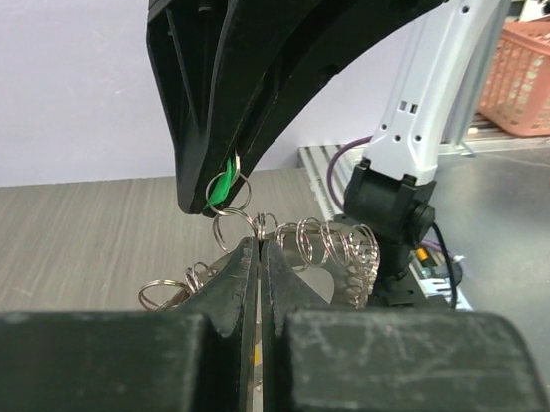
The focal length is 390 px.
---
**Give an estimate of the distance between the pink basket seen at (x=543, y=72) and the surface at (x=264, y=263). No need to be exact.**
78 centimeters

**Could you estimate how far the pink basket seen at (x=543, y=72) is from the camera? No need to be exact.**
69 centimeters

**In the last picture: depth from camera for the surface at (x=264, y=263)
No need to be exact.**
11 centimeters

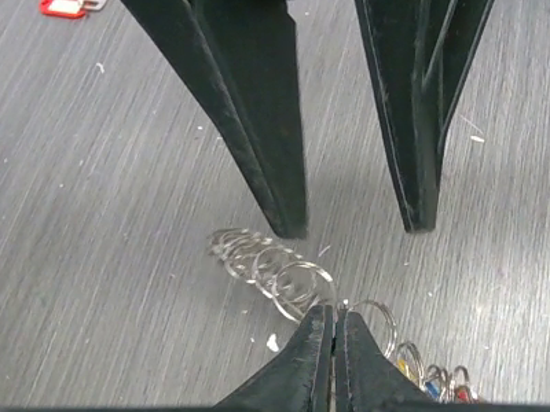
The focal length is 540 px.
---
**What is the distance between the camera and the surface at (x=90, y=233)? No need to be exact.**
39 centimeters

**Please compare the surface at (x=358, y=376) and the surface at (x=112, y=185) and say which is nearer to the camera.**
The surface at (x=358, y=376)

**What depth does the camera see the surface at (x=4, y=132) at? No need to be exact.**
45 centimeters

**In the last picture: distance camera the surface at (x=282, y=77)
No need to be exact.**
16 centimeters

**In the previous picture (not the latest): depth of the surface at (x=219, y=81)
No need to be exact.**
12 centimeters

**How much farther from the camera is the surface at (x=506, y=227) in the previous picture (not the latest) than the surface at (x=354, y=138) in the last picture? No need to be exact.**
19 centimeters

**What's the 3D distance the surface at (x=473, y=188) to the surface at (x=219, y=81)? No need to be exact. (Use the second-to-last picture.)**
61 centimeters

